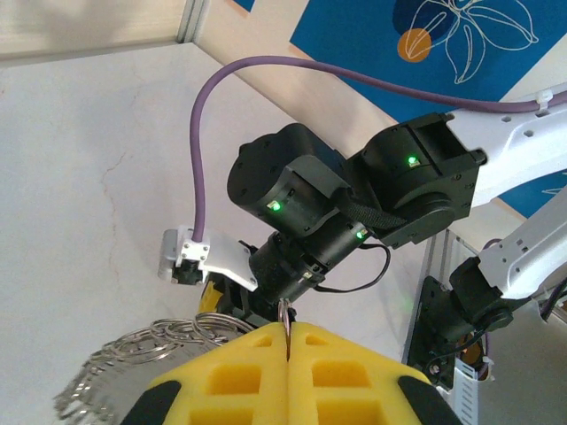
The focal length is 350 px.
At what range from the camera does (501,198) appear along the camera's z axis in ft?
2.35

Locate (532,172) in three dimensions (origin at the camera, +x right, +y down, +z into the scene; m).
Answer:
(0.188, -0.030, 0.260)

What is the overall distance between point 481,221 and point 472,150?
0.60m

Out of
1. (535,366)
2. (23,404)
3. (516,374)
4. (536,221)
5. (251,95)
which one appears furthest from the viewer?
(251,95)

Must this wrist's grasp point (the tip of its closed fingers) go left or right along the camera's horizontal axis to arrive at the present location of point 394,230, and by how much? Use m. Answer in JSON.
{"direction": "right", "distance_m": 0.075}

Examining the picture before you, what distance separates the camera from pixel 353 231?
0.839 feet

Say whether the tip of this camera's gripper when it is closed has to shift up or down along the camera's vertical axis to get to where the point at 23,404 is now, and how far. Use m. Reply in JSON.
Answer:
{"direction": "down", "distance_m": 0.117}

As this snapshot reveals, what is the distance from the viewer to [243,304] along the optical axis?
276mm

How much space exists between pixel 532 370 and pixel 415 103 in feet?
1.75

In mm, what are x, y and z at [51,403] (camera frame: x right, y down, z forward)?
(-190, 156, 282)

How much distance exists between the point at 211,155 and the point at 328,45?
1.201ft

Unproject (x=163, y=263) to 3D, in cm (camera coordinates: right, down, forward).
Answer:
(-9.1, 3.9, 26.4)

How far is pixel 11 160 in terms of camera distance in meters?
0.41

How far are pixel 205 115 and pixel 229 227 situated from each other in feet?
0.87

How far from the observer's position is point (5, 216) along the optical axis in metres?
0.36

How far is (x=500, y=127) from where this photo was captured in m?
0.25

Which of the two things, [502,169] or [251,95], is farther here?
[251,95]

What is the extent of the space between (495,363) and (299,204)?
0.54 meters

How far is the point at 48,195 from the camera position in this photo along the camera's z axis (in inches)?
15.77

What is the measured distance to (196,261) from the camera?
0.864 feet

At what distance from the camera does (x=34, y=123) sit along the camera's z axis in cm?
46.0

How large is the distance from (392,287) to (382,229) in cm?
36.4

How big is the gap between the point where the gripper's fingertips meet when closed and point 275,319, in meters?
0.20

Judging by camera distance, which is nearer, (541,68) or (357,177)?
(357,177)

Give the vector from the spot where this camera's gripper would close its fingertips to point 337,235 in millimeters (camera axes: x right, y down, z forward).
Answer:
(38, -18, 162)

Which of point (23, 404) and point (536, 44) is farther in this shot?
point (536, 44)

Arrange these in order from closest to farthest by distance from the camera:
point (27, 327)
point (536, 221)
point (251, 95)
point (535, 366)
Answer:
1. point (27, 327)
2. point (536, 221)
3. point (535, 366)
4. point (251, 95)
